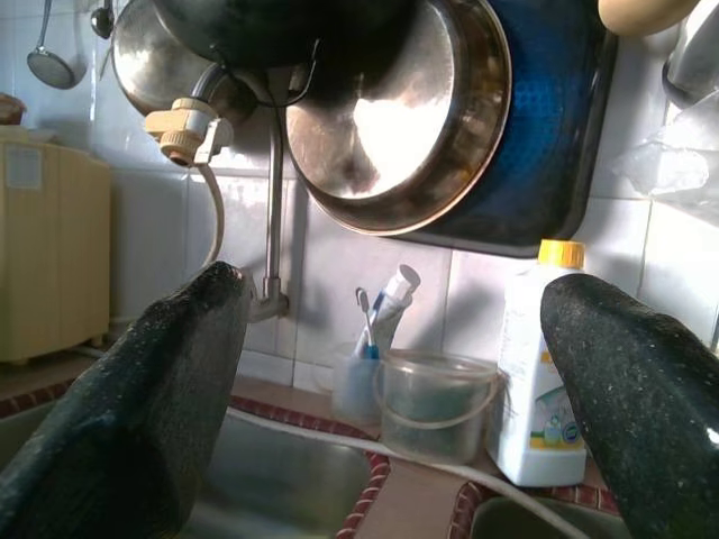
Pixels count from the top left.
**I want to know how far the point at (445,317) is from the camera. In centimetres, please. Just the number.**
52.6

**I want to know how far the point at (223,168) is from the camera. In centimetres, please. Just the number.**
61.6

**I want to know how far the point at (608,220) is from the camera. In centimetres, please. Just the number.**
45.8

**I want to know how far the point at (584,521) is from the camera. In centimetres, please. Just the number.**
40.1

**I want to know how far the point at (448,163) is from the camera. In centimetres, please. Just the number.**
43.4

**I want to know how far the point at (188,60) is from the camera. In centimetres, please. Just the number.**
48.8

